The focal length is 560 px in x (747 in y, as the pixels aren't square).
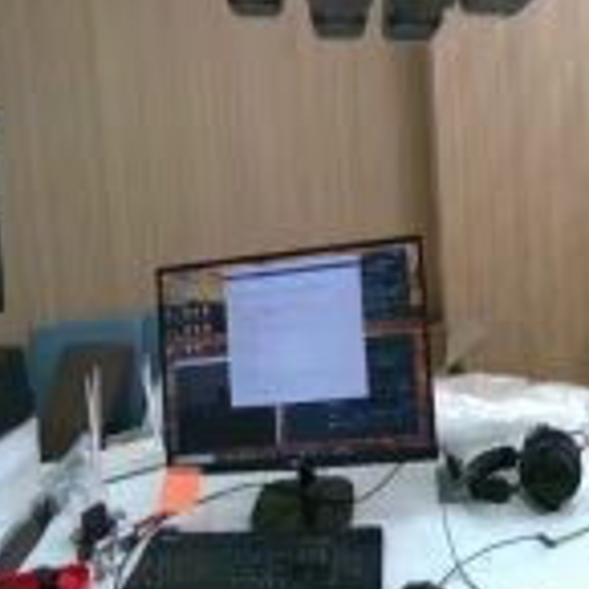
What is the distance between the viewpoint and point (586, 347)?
2503 millimetres

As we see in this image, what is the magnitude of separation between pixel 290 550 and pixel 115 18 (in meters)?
2.236

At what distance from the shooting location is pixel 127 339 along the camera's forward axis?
2.554m

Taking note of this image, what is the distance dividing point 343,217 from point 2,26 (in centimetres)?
176.7

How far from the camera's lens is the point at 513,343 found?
2488 mm

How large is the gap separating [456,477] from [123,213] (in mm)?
1998

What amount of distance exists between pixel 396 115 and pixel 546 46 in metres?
0.689

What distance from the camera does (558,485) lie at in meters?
0.997

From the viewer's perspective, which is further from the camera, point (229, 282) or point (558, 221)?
point (558, 221)

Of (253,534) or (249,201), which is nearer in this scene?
(253,534)

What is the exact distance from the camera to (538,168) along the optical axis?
242.7cm

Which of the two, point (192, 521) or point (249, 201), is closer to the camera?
point (192, 521)

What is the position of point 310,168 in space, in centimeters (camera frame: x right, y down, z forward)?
(7.7, -45.1, 261.8)

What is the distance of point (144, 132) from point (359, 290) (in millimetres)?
1865

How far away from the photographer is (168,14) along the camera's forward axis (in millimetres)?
2575

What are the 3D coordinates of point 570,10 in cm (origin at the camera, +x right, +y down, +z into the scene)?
(122.0, -94.6, 237.8)

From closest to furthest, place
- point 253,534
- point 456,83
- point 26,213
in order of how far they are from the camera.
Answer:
point 253,534, point 456,83, point 26,213

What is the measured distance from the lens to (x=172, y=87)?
2.604 m

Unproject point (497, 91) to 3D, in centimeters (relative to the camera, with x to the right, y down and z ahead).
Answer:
(89.3, -67.3, 239.6)

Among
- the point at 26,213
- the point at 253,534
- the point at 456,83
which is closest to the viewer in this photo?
the point at 253,534

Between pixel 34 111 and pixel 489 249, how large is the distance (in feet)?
7.144

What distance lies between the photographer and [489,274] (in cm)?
246.1

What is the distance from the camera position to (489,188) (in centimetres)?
243.0
